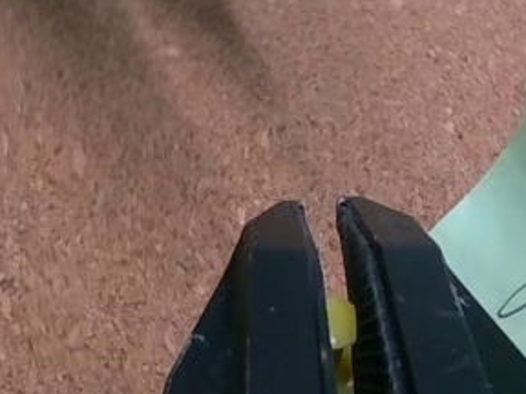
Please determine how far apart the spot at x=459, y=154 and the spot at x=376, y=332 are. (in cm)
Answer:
Roughly 15 cm in a straight line.
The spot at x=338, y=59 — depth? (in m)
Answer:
0.22 m, roughly.
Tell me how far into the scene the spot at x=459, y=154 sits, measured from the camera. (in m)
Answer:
Its depth is about 0.21 m.
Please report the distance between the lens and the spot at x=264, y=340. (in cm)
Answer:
The spot at x=264, y=340 sits about 7 cm away.
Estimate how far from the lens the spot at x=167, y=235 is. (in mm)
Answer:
Roughly 164 mm from the viewpoint.
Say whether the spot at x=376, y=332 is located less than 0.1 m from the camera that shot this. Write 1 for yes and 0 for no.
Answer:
1
